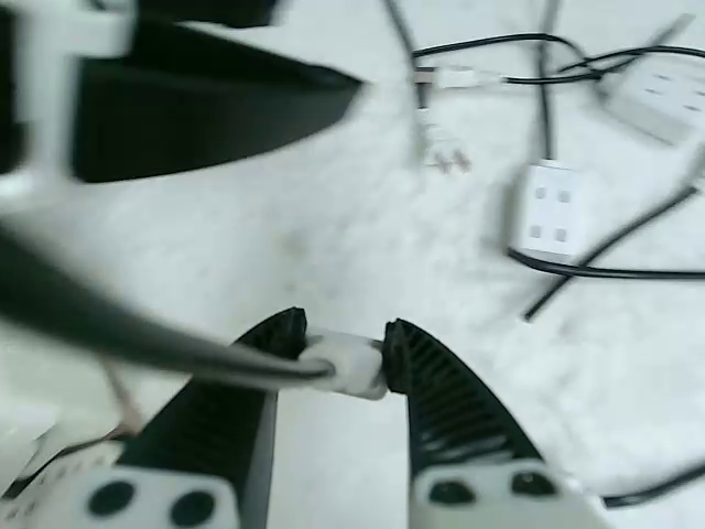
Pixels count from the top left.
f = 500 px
Can you tell me which is farther away, the white plug located at column 349, row 363 or the spot at column 625, row 204?
Answer:
The spot at column 625, row 204
Can you tell me which is farther away, the spot at column 271, row 337 or the spot at column 470, row 315?
Answer:
The spot at column 470, row 315
Can you tell me which is farther away, the spot at column 347, row 310 or the spot at column 302, row 170?
Answer:
The spot at column 302, row 170
What's the depth of the spot at column 648, row 112 in this frame?
Answer:
10.6in
i need the depth for the spot at column 259, row 319
Answer:
10.5in
Find the real distance, not the image one, between the white plug located at column 349, row 363 and the spot at column 470, row 315.
Answer:
5.6in
